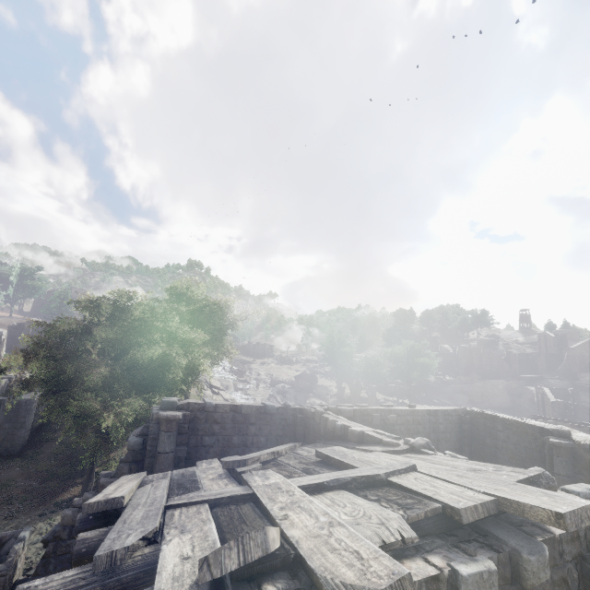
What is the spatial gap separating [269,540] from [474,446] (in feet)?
56.6

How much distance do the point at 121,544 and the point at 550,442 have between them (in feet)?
50.0

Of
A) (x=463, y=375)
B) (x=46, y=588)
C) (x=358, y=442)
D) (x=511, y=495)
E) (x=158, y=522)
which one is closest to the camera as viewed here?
(x=46, y=588)

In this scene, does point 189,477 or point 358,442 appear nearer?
point 189,477

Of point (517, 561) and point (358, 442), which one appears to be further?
point (358, 442)

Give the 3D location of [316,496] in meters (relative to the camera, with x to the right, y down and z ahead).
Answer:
(0.35, 3.26, 4.77)

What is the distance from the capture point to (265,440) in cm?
1194

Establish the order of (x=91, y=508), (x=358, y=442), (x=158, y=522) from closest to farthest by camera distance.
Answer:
1. (x=158, y=522)
2. (x=91, y=508)
3. (x=358, y=442)

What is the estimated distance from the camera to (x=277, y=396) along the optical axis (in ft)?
198

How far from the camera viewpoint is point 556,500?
362 centimetres

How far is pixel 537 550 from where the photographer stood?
352cm

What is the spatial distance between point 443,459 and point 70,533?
11293 millimetres

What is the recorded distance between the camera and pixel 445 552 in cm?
345

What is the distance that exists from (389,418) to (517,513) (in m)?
11.1

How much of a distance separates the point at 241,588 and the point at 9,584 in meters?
11.2

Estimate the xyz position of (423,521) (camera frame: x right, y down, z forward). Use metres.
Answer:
(1.66, 2.92, 3.81)

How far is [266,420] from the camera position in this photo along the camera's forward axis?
477 inches

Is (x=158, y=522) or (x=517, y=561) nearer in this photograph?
(x=517, y=561)

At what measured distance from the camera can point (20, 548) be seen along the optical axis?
355 inches

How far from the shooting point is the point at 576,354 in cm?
6047

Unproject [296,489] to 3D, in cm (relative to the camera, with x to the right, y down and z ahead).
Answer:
(2, 315, 479)

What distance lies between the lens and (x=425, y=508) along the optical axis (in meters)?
3.83

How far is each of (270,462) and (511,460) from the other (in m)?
12.5
